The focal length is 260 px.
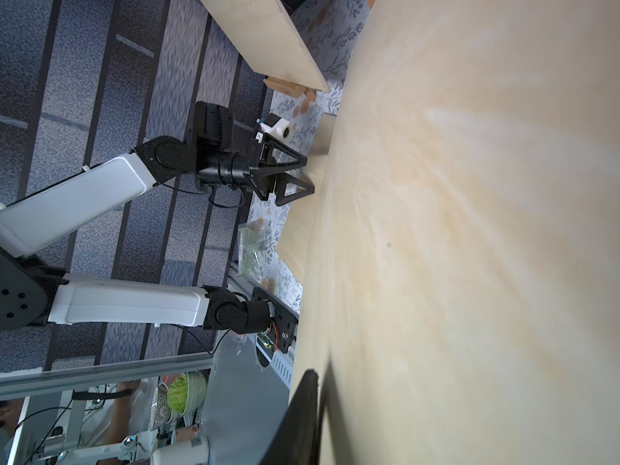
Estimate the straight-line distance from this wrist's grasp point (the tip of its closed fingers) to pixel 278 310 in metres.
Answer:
0.470

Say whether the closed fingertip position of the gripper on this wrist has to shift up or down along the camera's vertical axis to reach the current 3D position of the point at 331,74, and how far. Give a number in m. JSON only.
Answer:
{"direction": "up", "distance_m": 0.352}

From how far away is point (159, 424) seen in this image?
814 millimetres

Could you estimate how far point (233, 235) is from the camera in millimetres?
843

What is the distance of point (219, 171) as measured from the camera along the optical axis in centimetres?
47.2

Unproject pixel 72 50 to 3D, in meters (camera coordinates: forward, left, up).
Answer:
(0.599, 0.487, 0.352)

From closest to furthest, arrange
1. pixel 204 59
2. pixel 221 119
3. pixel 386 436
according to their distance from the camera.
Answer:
pixel 386 436, pixel 221 119, pixel 204 59

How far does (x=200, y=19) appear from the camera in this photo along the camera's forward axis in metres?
0.721

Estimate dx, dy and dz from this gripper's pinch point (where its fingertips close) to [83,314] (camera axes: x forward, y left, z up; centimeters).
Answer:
(30.2, 32.2, -5.5)

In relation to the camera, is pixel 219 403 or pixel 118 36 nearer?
pixel 118 36

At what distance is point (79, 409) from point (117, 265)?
1.276 feet

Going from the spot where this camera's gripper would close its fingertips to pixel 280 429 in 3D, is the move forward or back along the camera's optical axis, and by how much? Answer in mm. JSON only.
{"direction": "back", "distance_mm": 32}

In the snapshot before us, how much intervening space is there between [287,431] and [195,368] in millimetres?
867

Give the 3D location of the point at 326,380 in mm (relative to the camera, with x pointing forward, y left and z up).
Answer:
(82, -6, -44)

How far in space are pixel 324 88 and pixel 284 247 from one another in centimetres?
30.0

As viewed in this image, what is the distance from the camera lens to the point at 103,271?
684 millimetres

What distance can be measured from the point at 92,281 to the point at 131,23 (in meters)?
0.572

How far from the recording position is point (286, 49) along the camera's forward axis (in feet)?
1.457

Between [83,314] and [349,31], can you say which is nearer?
[83,314]

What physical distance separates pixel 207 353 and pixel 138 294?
48.3 cm

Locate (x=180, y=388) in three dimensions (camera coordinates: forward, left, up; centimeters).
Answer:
(79.3, 36.8, -41.9)

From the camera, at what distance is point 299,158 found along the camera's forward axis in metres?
0.438

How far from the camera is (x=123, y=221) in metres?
0.690

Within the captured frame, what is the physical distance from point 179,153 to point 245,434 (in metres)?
0.582

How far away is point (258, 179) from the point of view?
0.443m

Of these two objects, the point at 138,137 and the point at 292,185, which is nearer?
the point at 292,185

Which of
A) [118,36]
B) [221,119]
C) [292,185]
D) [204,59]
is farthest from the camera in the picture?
[204,59]
